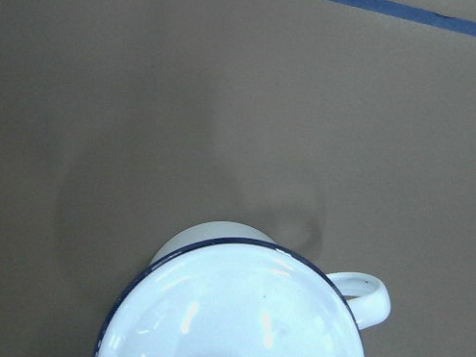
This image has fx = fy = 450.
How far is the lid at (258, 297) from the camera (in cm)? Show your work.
Physical size: about 8.9 cm
Edge pixels: (120, 297), (342, 297)
Size in pixels = 342 - 120 = 222 px
Distance = focal length * physical size / size in pixels = 450 * 8.9 / 222 = 18.0 cm
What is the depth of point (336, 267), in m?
0.284
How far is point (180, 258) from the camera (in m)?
0.175
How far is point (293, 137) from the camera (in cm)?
28.8
